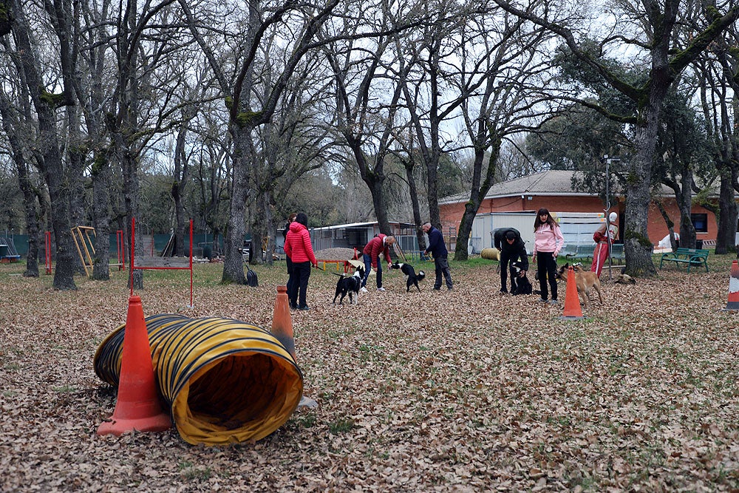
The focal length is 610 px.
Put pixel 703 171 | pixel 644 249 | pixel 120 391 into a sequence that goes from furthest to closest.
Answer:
pixel 703 171 → pixel 644 249 → pixel 120 391

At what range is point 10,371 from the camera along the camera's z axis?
6.61 meters

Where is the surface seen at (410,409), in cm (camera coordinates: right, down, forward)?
(35, 140, 525)

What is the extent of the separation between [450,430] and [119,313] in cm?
807

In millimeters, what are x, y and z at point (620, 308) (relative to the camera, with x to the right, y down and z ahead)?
(4345, 1075, 10531)

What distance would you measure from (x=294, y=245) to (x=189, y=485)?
24.0 ft

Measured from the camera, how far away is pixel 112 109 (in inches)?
662

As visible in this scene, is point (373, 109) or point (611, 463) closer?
point (611, 463)

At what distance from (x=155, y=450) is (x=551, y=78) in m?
20.1

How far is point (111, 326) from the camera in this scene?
9617 millimetres

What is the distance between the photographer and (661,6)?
1581 cm

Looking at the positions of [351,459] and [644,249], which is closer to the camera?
[351,459]

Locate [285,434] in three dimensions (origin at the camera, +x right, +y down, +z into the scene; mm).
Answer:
(-642, 1437, 4656)

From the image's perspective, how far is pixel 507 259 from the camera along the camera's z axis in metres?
13.2

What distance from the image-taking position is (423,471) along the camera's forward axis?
3.98 metres

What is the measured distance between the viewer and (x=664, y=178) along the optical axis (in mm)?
25984

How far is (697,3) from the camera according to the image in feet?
52.4

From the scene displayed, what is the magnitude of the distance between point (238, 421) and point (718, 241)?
27.7m

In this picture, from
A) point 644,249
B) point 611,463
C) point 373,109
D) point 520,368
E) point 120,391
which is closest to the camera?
point 611,463

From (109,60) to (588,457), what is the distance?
21.5 m

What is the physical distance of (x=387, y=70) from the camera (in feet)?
73.0

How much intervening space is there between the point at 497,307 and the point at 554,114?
37.1 ft

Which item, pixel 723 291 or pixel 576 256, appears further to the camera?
pixel 576 256
